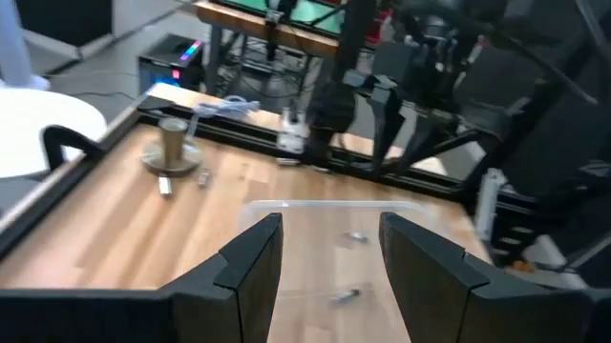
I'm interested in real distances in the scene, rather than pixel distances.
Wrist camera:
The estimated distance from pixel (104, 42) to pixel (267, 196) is 3.240 metres.
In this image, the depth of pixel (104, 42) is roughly 2.890 metres.
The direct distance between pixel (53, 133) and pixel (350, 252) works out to 0.509 metres.
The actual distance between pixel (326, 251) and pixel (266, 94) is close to 2.292 metres.
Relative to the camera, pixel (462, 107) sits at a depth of 0.289 metres.
